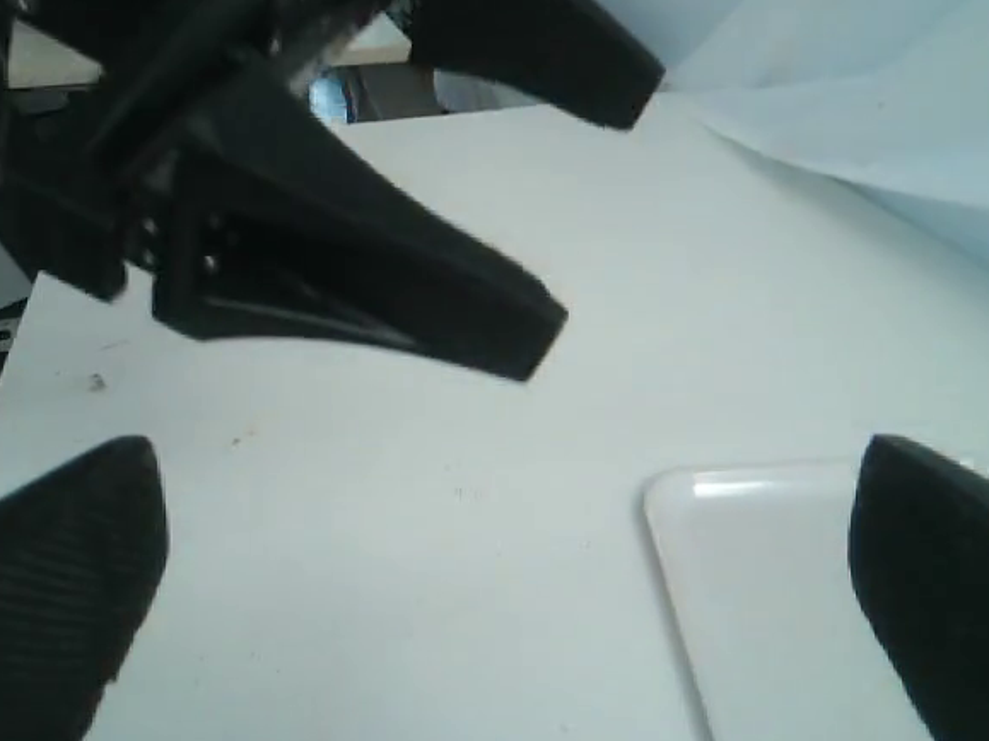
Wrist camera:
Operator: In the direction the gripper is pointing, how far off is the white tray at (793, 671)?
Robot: 18.3 centimeters
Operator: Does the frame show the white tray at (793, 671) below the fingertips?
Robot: yes
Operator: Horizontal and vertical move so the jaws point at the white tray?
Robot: right 12.8 centimeters, down 20.0 centimeters
